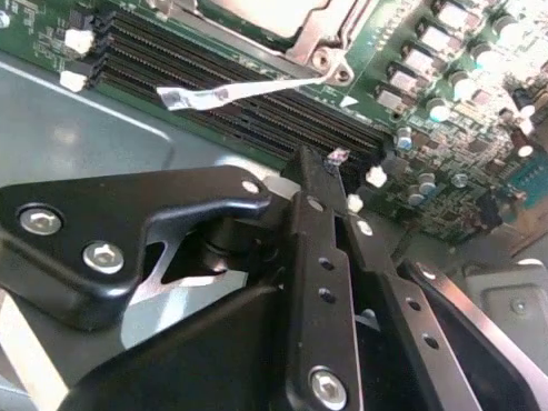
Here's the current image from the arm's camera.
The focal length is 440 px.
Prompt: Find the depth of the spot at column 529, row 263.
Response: about 0.203 m

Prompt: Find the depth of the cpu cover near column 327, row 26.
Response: about 0.171 m

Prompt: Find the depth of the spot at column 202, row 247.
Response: about 0.108 m

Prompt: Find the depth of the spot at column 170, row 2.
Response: about 0.176 m

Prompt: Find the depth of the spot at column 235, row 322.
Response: about 0.077 m

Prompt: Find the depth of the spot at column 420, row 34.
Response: about 0.171 m

